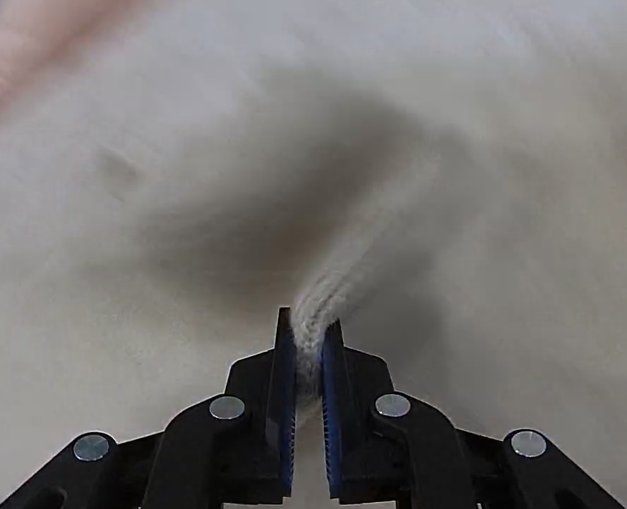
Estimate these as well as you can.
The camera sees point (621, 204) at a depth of 152 mm.
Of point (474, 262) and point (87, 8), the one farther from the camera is point (87, 8).
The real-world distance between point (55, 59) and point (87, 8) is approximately 107 mm.
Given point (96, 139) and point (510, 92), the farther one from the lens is point (96, 139).
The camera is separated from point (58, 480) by 58 mm.
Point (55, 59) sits 580 mm from the camera.
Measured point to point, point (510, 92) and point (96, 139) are 381 mm apart.
